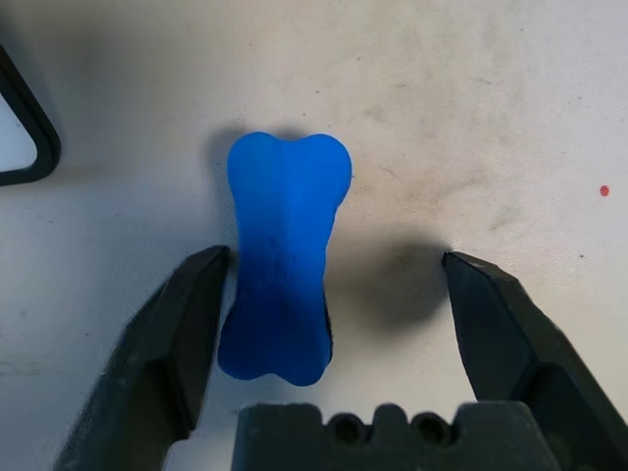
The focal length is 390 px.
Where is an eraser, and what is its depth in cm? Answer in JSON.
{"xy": [284, 257], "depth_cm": 10.5}
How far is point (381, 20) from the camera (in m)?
0.109
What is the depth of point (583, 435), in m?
0.069
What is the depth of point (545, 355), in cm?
7.7
